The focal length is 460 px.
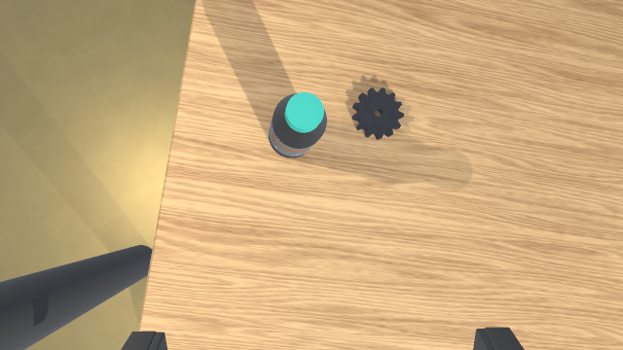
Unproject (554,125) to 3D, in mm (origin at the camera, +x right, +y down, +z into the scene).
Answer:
(272, -55, 511)

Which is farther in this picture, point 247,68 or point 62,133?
point 62,133

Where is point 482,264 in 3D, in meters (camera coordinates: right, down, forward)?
(0.181, 0.095, 0.484)

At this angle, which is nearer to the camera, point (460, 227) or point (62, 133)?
point (460, 227)

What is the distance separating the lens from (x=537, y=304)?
48.9cm

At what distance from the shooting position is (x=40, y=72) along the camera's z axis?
1.281 meters

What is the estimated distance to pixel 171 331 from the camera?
1.425ft

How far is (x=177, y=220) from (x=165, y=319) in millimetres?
94

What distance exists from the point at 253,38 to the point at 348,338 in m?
0.321

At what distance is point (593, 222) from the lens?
50.7 cm

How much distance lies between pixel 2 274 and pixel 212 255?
42.53 inches

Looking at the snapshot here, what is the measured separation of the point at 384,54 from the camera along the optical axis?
1.608ft

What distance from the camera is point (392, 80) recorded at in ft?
1.604

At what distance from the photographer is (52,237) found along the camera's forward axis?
1247 mm

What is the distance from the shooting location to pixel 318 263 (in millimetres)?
460

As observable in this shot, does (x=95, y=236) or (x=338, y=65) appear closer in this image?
(x=338, y=65)

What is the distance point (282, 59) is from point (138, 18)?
3.402ft

